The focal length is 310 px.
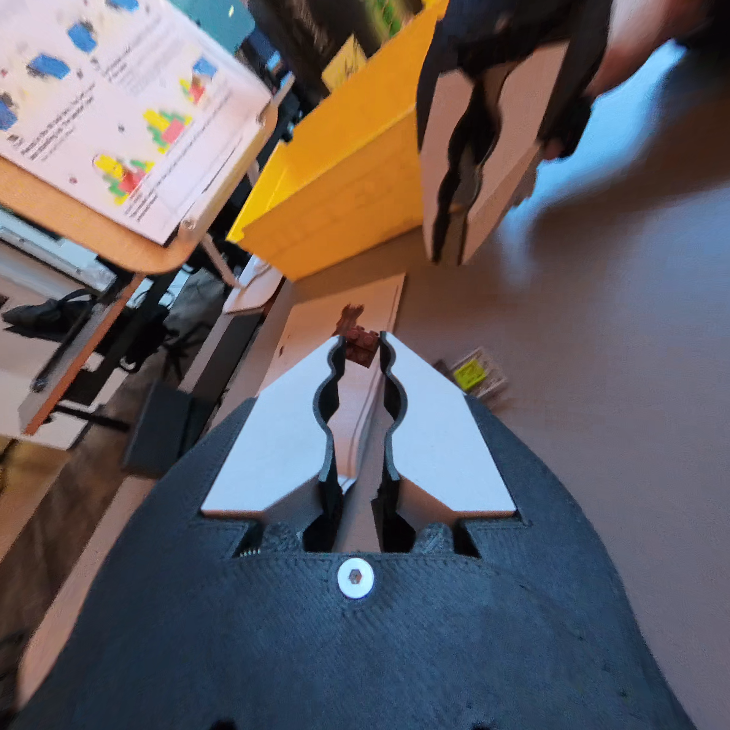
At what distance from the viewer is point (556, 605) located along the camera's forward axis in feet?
0.16

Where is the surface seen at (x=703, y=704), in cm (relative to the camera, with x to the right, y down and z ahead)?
(11.5, 11.5, 10.4)

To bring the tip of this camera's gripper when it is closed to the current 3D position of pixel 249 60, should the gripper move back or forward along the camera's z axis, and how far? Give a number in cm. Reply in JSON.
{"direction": "forward", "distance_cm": 163.0}

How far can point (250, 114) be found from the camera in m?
0.43

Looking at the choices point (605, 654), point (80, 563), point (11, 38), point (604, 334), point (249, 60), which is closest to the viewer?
point (605, 654)

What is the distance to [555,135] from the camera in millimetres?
153

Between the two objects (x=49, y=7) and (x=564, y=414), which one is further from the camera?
(x=49, y=7)

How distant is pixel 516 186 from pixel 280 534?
0.19 metres

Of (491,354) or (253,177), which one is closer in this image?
(491,354)

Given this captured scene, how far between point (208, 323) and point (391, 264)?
2739 mm

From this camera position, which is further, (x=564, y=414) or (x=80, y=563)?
(x=80, y=563)

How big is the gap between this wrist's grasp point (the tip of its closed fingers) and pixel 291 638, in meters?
0.12

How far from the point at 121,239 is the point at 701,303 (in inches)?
19.70

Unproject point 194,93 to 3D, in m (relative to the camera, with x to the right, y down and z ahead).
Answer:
(-0.223, -0.355, 0.400)

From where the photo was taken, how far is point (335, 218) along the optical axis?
1.083ft

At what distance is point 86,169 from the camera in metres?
0.34

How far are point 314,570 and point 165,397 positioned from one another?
467 mm

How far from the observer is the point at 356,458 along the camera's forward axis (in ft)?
0.76

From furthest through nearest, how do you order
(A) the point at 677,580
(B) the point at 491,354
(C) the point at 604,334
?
(B) the point at 491,354 > (C) the point at 604,334 > (A) the point at 677,580

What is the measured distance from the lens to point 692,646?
11.0 cm

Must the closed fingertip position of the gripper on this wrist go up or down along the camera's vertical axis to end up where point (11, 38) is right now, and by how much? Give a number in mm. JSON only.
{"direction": "up", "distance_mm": 324}

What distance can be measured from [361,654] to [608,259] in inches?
9.48

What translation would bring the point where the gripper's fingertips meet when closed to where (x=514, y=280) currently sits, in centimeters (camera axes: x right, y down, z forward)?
(11.1, -4.8, 7.5)

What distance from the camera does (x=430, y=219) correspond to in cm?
18.6

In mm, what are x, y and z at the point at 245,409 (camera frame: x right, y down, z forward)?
(-36, 13, 91)

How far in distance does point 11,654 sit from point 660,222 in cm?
356.1

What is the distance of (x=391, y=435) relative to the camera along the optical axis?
82 mm
